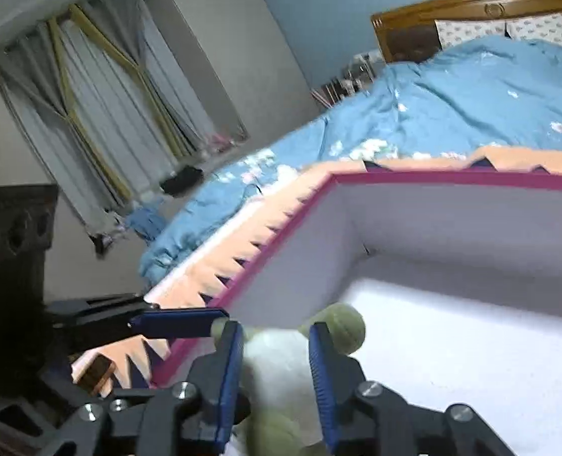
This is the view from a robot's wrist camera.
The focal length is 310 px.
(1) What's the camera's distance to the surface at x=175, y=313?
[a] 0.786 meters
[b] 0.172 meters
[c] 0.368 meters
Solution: [b] 0.172 meters
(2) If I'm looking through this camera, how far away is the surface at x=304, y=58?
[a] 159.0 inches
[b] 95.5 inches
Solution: [b] 95.5 inches
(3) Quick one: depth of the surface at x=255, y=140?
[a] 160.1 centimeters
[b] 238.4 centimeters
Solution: [b] 238.4 centimeters
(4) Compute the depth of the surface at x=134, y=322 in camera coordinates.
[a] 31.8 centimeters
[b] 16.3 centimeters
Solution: [b] 16.3 centimeters
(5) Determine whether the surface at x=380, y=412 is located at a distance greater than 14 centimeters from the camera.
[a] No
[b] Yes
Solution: [a] No
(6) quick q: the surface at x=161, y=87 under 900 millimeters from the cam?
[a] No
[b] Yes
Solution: [a] No
